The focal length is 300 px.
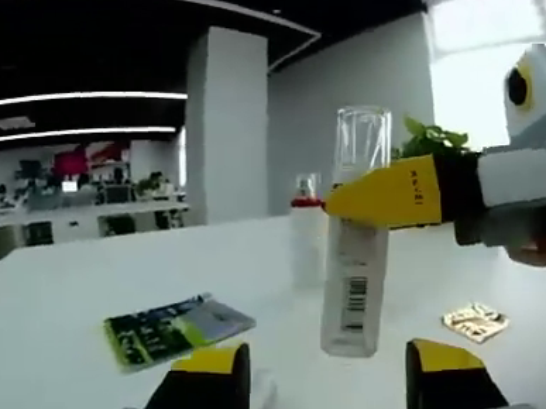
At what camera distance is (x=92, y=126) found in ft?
14.101

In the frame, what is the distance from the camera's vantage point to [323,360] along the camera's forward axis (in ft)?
0.776

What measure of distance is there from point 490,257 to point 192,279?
1.831ft

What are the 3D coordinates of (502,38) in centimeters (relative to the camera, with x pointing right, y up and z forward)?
(170.9, 132.4, 153.0)

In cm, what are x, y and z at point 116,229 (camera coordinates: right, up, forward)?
(-227.4, -34.0, 388.3)

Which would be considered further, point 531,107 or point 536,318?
point 536,318

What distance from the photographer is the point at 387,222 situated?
112mm

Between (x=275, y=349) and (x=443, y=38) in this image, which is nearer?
(x=275, y=349)

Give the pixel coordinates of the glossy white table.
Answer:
[24, 332]

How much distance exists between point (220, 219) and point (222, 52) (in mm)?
1671

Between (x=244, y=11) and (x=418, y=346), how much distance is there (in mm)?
3075

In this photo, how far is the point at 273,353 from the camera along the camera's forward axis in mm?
255

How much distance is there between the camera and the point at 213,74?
107.28 inches

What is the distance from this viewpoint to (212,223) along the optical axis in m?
2.816

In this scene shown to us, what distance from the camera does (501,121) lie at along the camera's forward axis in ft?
5.509

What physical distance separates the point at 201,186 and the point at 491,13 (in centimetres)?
305.0

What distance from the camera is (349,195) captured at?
118 millimetres

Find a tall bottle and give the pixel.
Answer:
(356, 261)

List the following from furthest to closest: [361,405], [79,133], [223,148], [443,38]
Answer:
[79,133], [223,148], [443,38], [361,405]
